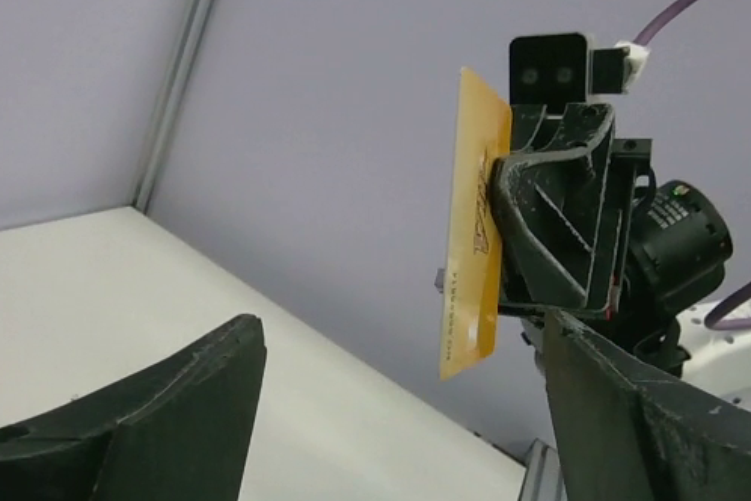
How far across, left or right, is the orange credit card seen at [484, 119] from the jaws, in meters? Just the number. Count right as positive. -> 0.026
